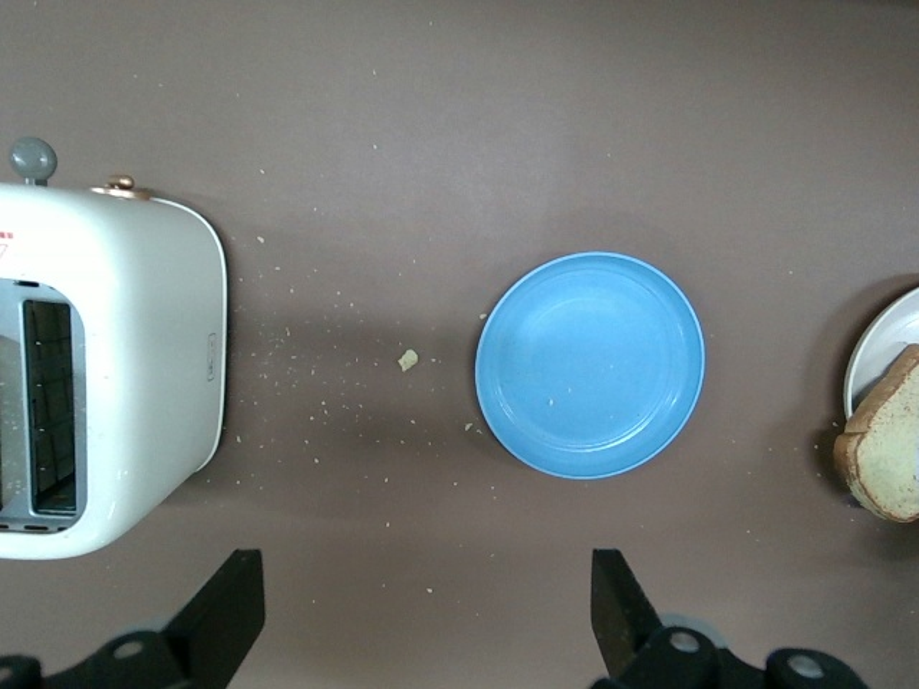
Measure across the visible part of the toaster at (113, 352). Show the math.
Physical size ≈ 25.3 cm
Edges: (113, 178), (113, 540)
Apparent size = 540 - 178 = 362 px
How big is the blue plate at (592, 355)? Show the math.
Physical size ≈ 19.9 cm
Edges: (476, 366), (704, 366)
Apparent size = 704 - 476 = 228 px
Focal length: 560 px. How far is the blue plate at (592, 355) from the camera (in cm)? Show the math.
Depth = focal length × physical size / apparent size = 560 × 19.9 / 228 = 48.9 cm
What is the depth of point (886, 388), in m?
0.482
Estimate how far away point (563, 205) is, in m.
0.470
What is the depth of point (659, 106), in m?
0.458
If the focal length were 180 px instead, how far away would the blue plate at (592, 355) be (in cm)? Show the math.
Depth = focal length × physical size / apparent size = 180 × 19.9 / 228 = 15.7 cm
